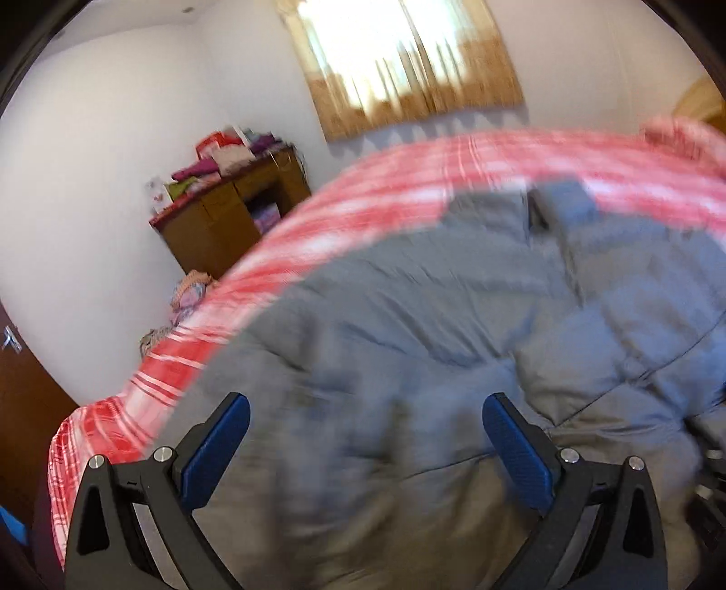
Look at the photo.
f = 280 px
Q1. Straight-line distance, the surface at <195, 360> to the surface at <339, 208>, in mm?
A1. approx. 431 mm

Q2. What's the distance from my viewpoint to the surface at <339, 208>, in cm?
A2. approx. 58.0 cm

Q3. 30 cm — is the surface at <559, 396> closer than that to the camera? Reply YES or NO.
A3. YES

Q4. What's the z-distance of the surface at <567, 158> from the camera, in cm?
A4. approx. 49.7 cm

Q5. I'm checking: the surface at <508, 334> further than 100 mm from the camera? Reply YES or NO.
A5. YES

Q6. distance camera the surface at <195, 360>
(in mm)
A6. approx. 299 mm

